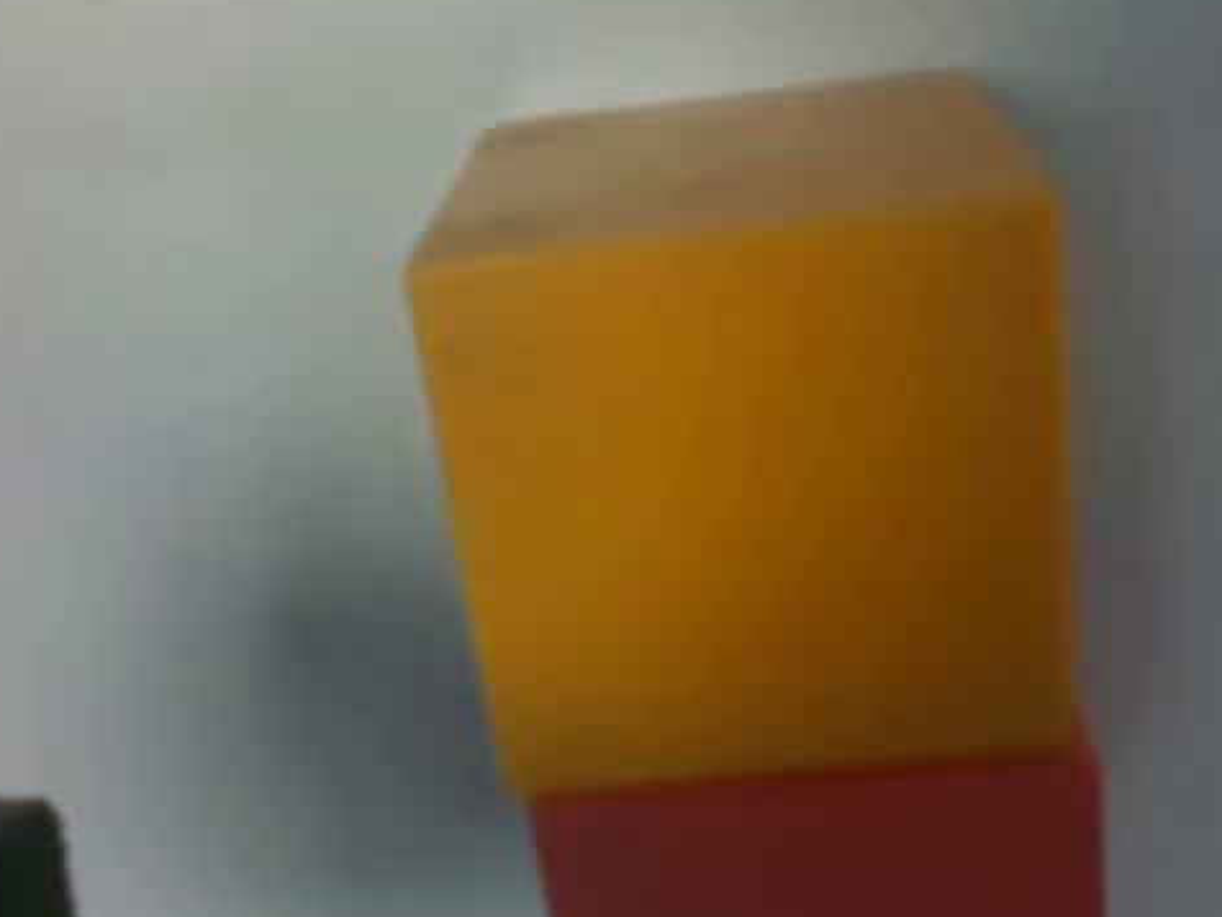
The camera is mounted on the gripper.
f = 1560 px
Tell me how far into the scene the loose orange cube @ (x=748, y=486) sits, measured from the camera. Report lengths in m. 0.106 meters
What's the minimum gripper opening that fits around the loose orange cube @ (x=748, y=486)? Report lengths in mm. 41 millimeters
